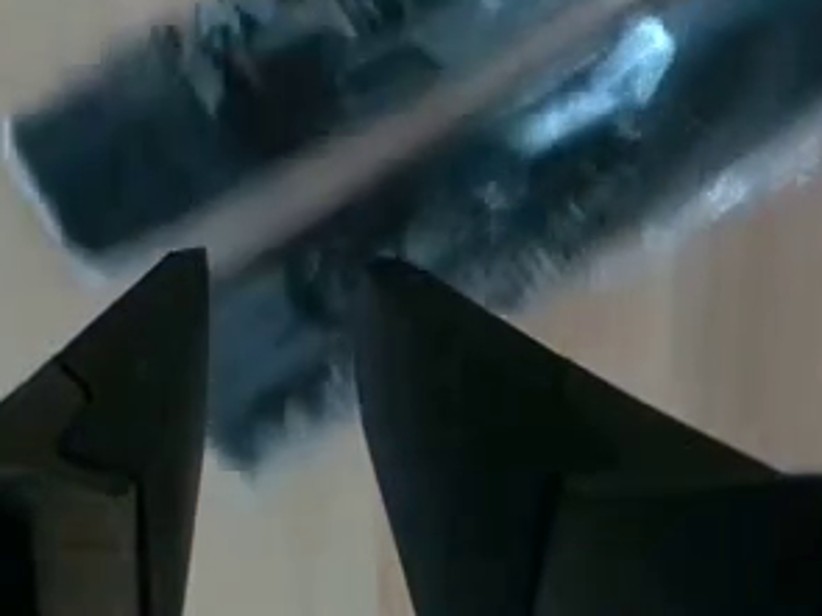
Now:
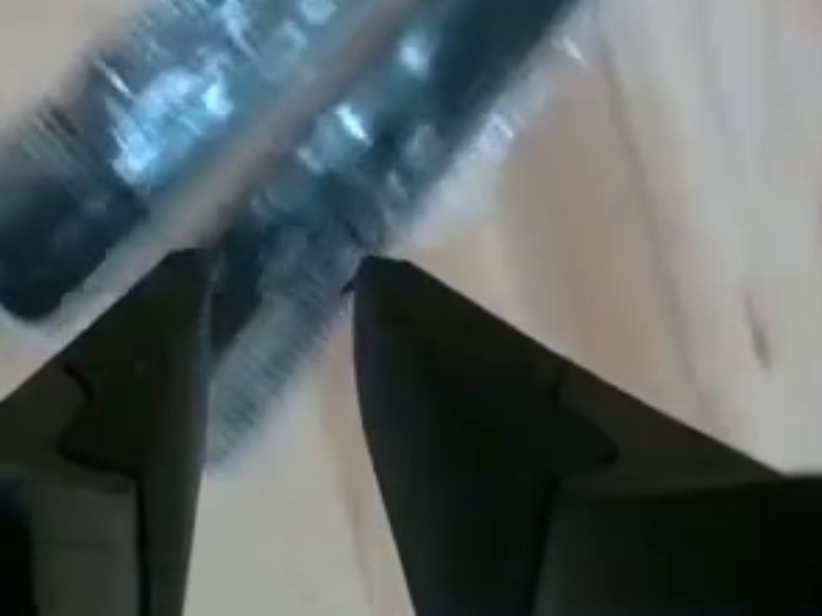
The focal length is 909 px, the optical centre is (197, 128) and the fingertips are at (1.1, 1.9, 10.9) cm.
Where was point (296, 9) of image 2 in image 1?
out of view
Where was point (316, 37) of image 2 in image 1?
[517, 15]
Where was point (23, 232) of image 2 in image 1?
[98, 164]
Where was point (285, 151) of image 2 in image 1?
[434, 146]
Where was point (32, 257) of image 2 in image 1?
[103, 192]
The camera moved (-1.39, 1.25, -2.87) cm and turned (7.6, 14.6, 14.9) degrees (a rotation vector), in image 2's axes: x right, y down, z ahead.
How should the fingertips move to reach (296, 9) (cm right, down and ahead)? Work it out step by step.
Match in image 1: out of view, so can't triangulate
Estimated depth ≈ 17.5 cm
Right of the camera = (x - centre x) · depth / focal length = (296 - 197) · 17.5 / 909 = 1.9 cm
Down from the camera = (y - centre y) · depth / focal length = (9 - 128) · 17.5 / 909 = -2.3 cm
Offset = (right, down, depth) - fingertips = (1.9, -2.3, 17.5) - (1.1, 1.9, 10.9) = (0.8, -4.2, 6.6) cm
Would the fingertips close on that exact spot? no
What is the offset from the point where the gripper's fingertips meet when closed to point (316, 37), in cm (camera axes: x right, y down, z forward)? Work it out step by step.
Match in image 1: (517, 15)
Lens distortion: small
Corrected for the turn = (517, 15) rotated by (-7.6, -14.6, -14.9) degrees = (252, 94)
Parallax in x = 252 - 316 = -64 px
Pixels from centre = 252 - 197 = 55 px
Depth = (focal length · move right - pixels from centre · move ahead) / parallax = (909 · (-1.39) - 55 · (-2.87)) / (-64) = (-1263.51 - (-157.85)) / (-64) = -1105.66 / (-64) = 17.3 cm
Right of the camera = (x - centre x) · depth / focal length = (316 - 197) · 17.3 / 909 = 2.3 cm
Down from the camera = (y - centre y) · depth / focal length = (37 - 128) · 17.3 / 909 = -1.7 cm
Offset = (right, down, depth) - fingertips = (2.3, -1.7, 17.3) - (1.1, 1.9, 10.9) = (1.2, -3.6, 6.4) cm
Would the fingertips close on that exact spot? no
